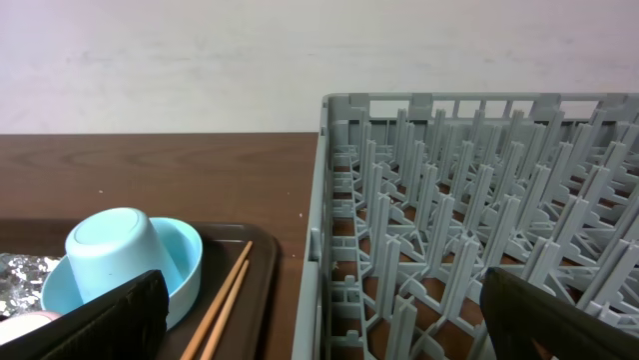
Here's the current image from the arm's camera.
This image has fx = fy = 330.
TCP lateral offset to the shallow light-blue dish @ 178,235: left by 13 cm
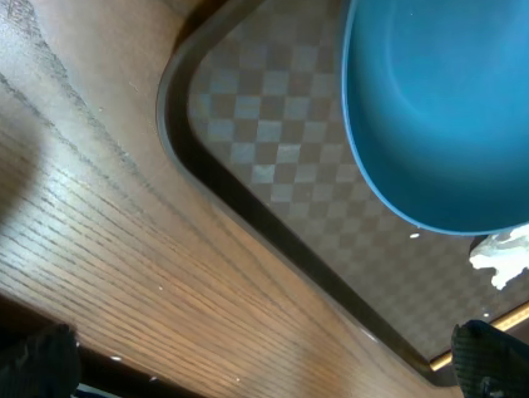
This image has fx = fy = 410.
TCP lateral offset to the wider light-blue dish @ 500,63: right by 13 cm
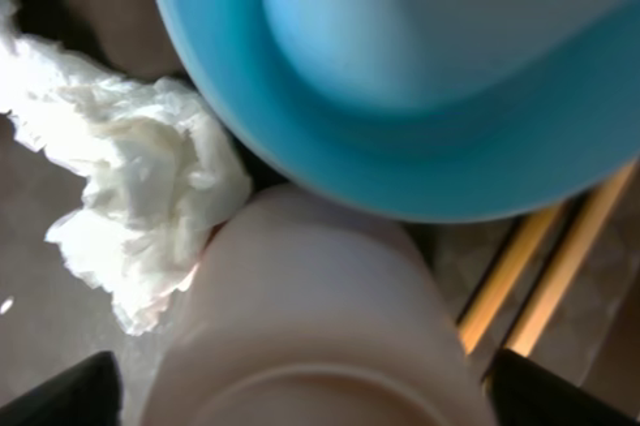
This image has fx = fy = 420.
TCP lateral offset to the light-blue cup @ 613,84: right by 8 cm
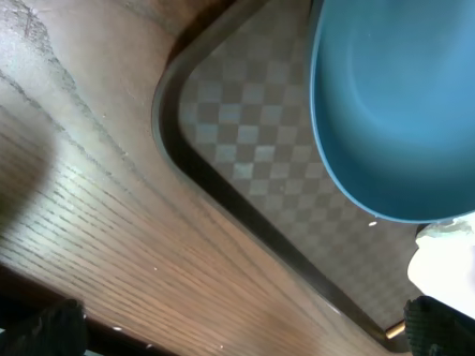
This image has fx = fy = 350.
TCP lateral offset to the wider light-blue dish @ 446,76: right by 13 cm
